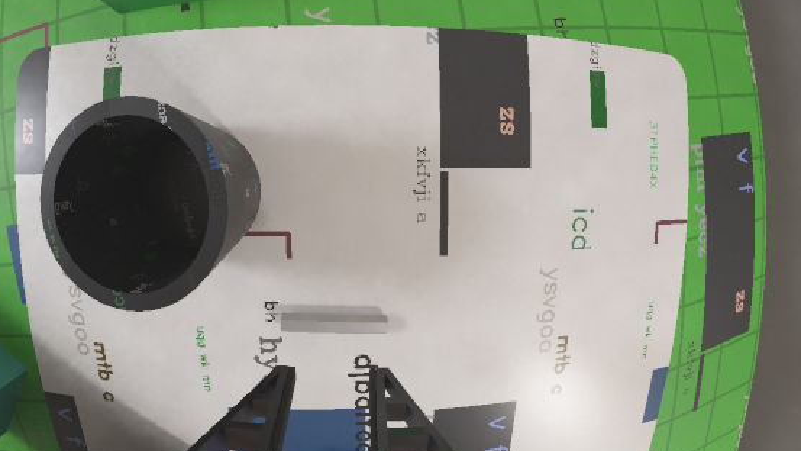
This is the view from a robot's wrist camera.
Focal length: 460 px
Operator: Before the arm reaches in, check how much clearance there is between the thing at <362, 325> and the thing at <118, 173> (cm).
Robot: 3 cm
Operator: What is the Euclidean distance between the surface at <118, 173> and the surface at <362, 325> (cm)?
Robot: 10 cm
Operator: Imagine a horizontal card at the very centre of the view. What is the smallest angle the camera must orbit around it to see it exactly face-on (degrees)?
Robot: 11°
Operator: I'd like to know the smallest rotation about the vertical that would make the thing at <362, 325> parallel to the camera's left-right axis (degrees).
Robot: 2°
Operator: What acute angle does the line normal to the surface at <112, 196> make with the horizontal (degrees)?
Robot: 2°
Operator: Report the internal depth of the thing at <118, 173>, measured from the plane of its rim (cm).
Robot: 6 cm
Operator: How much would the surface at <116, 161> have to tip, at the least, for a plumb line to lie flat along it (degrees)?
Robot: 2°
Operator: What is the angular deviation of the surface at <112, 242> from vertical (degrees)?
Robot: 2°
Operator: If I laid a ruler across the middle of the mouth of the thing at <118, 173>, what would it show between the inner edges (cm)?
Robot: 4 cm
